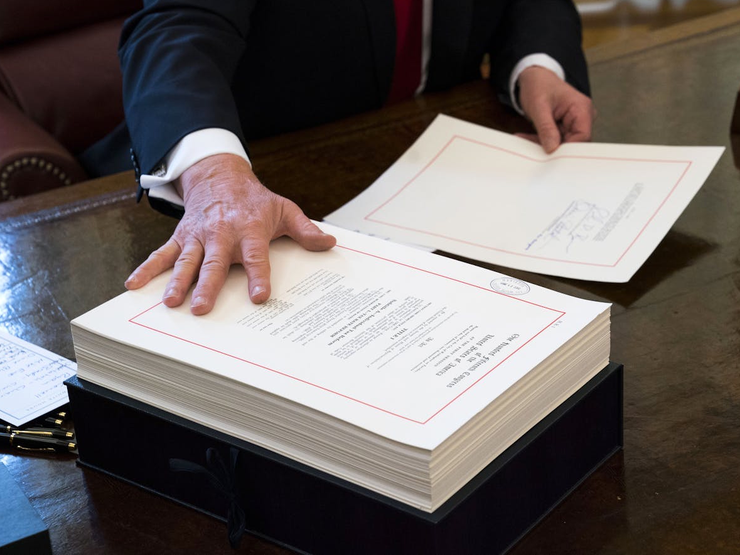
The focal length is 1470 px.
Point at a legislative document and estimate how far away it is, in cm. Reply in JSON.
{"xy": [349, 350], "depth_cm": 109.0}
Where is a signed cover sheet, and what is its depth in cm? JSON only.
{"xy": [531, 201], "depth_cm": 150.9}
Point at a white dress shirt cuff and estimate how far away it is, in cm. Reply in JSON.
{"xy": [189, 158], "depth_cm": 144.1}
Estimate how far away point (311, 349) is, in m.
1.09
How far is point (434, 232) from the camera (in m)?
1.47
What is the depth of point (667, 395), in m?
1.23
